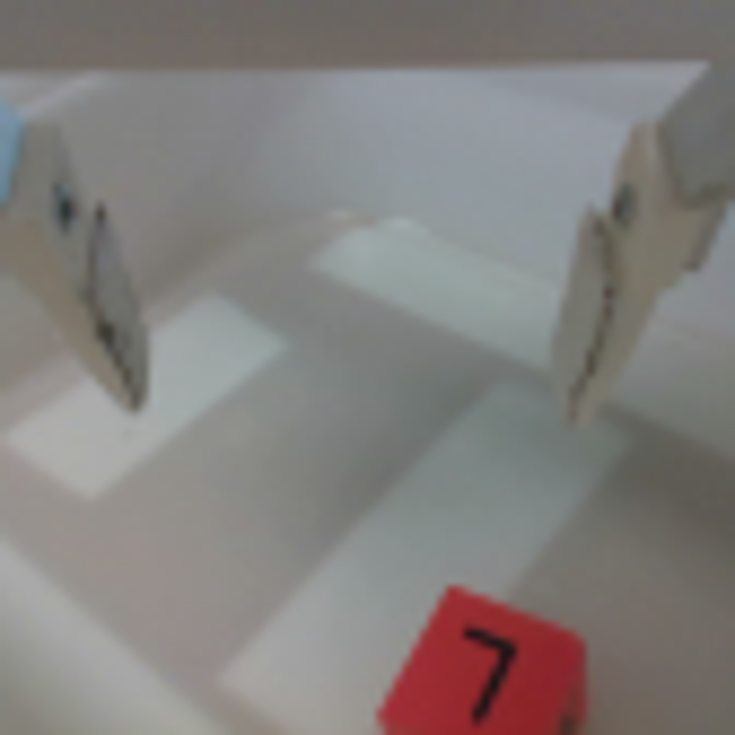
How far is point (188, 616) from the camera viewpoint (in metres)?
0.262

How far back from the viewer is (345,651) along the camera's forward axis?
0.820 ft

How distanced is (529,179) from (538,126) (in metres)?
0.021

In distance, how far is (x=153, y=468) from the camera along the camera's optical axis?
302 mm

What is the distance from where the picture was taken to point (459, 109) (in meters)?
0.342

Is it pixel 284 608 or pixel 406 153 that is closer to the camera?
pixel 284 608

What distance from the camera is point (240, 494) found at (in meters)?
0.292

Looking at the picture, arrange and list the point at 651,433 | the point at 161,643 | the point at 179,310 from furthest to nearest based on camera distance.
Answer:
the point at 179,310, the point at 651,433, the point at 161,643

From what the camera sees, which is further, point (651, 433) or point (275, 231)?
point (275, 231)

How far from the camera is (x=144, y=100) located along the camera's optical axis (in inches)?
12.84

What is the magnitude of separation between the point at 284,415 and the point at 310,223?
0.353 feet

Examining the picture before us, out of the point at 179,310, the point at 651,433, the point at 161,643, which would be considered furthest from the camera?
the point at 179,310

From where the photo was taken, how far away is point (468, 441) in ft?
0.979

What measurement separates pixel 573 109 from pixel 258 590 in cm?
19.0

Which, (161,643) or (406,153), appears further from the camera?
(406,153)

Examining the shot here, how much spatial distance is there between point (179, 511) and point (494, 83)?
18.4 cm

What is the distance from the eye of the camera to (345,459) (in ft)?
0.978

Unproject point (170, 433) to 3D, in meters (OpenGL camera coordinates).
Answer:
(-0.070, -0.022, -0.313)

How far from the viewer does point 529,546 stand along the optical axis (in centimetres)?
26.8

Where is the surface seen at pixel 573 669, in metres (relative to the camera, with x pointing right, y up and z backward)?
(0.043, -0.066, -0.204)

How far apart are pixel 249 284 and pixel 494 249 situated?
0.324ft

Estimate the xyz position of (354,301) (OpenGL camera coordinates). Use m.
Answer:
(-0.008, 0.026, -0.355)

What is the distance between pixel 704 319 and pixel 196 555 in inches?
7.39
